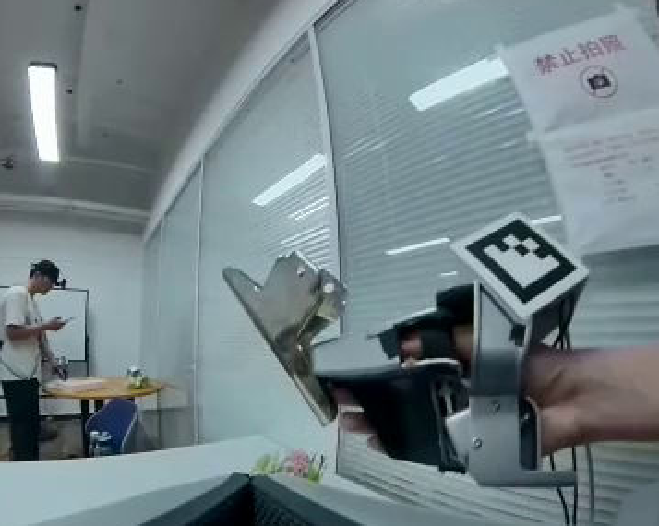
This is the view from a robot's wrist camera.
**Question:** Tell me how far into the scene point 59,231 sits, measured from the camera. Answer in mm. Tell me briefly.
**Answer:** Measured from the camera, point 59,231 is 2648 millimeters away.

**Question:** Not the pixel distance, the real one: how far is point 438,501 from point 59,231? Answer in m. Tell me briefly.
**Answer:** Measured point to point, point 438,501 and point 59,231 are 4.404 meters apart.

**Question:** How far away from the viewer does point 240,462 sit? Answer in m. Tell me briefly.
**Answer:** The range from the camera to point 240,462 is 0.637 meters.

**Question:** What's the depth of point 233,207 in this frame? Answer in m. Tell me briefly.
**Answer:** Along the camera's viewing axis, point 233,207 is 1.361 meters out.

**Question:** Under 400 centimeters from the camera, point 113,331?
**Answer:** yes

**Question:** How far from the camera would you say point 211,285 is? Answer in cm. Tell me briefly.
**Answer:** Point 211,285 is at a depth of 140.9 centimeters.

